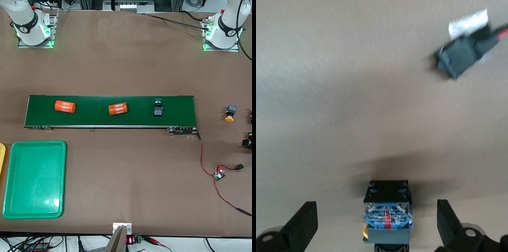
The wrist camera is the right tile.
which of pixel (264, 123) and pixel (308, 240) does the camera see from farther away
pixel (264, 123)
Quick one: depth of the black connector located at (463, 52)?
12.2 centimetres
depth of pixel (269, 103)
15.8 centimetres
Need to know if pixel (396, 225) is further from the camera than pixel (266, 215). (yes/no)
no
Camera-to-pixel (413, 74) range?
14.0 centimetres
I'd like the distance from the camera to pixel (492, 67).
13.3 centimetres
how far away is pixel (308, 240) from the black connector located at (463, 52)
15.6 centimetres
